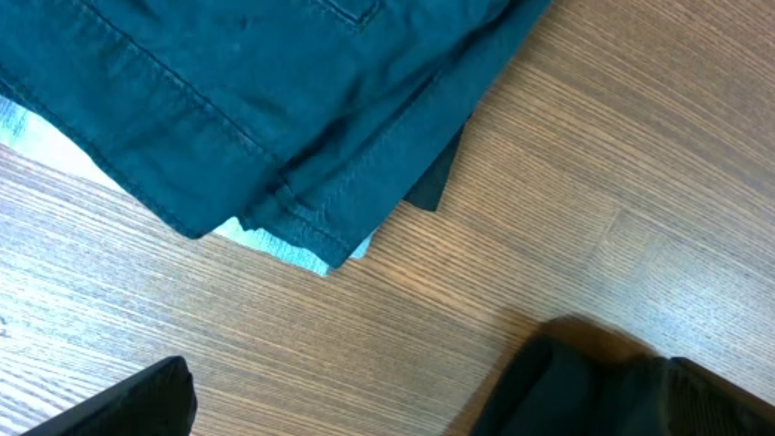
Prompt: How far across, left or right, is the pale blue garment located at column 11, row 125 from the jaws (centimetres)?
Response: Left by 17.9 centimetres

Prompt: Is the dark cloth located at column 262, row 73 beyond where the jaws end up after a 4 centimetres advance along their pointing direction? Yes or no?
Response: Yes

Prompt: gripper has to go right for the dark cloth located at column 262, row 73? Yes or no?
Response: No

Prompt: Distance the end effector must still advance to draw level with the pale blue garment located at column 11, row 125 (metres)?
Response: 0.128 metres

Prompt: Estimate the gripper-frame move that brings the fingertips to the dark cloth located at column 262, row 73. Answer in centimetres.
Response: Left by 5.6 centimetres; up by 4.3 centimetres; forward by 9.4 centimetres

